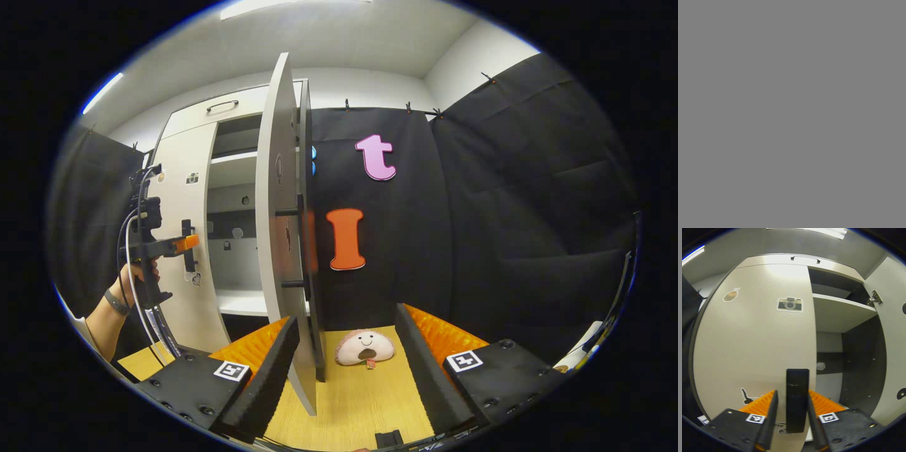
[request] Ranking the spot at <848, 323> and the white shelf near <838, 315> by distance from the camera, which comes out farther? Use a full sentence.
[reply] As for the spot at <848, 323> and the white shelf near <838, 315>, the farther away is the spot at <848, 323>.
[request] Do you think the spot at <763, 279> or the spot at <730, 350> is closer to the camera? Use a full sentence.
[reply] Comparing the spot at <763, 279> with the spot at <730, 350>, the nearer to the camera is the spot at <730, 350>.
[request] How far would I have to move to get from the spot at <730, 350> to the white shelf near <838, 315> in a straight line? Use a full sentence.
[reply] The Euclidean distance from the spot at <730, 350> to the white shelf near <838, 315> measures 12.1in.
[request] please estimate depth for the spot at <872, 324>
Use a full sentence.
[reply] The camera sees the spot at <872, 324> at a depth of 10.9in.
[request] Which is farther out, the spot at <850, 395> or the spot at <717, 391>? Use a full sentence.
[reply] Looking at the spot at <850, 395> and the spot at <717, 391>, the one further back is the spot at <850, 395>.
